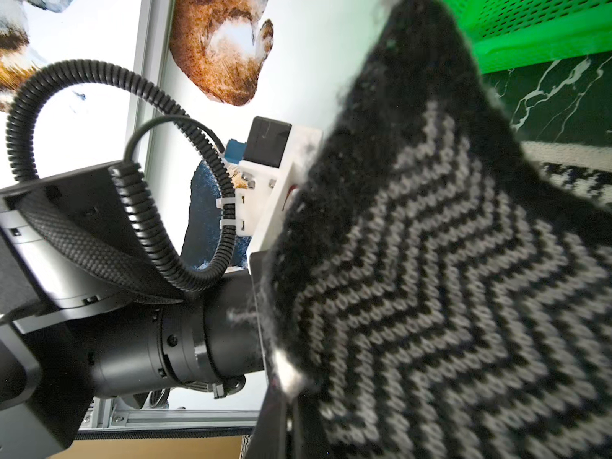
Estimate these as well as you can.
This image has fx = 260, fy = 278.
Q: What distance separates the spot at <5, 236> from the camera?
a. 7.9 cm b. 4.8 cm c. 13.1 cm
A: a. 7.9 cm
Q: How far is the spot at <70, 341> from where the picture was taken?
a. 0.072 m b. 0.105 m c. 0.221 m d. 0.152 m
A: b. 0.105 m
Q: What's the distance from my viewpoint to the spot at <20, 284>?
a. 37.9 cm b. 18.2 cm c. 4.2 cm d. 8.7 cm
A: d. 8.7 cm
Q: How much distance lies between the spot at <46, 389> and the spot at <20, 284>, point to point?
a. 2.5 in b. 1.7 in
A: b. 1.7 in
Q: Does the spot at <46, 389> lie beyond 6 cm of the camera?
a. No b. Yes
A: b. Yes
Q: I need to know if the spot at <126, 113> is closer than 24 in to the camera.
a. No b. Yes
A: b. Yes
